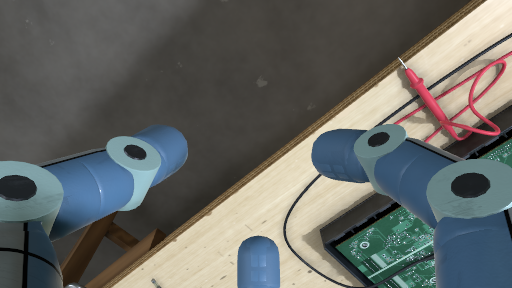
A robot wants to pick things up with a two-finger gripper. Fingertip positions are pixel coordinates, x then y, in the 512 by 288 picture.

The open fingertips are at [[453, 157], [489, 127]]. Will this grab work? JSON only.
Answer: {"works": false, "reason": "slips"}

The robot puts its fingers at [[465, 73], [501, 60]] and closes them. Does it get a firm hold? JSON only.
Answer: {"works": false, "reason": "finger_hits_object"}

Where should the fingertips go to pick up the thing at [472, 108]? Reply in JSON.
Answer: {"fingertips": [[456, 133], [489, 104]]}

